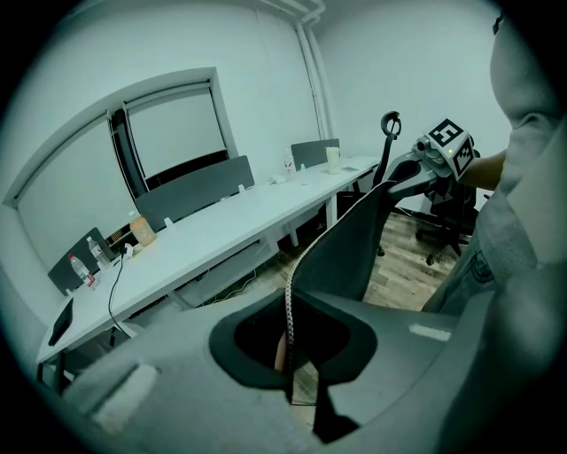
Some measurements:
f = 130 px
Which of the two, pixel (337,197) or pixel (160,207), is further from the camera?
pixel (337,197)
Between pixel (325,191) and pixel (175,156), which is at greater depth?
pixel (175,156)
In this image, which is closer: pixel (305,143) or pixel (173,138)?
pixel (173,138)
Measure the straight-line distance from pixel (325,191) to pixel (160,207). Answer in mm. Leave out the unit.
966
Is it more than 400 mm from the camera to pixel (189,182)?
Yes
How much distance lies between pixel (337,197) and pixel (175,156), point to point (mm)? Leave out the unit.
1256
